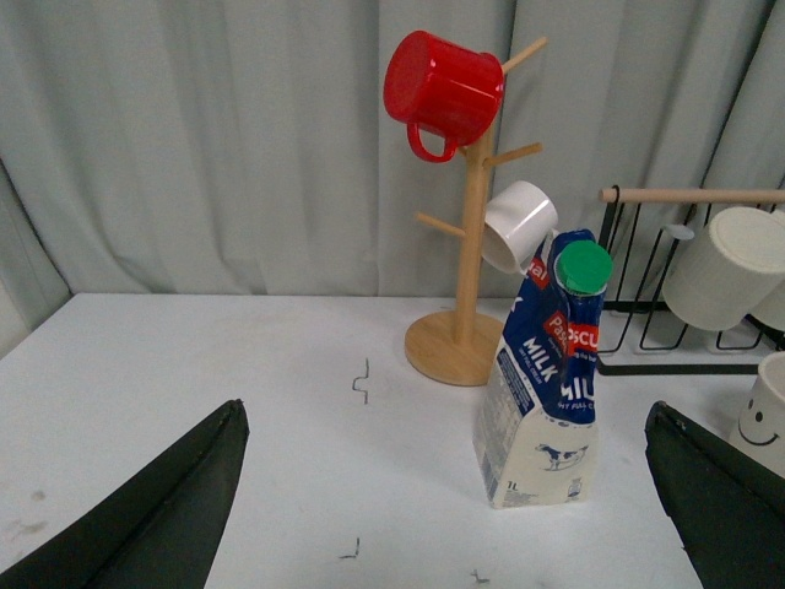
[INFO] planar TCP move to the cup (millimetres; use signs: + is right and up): 275, -186
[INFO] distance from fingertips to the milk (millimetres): 243
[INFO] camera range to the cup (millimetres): 368
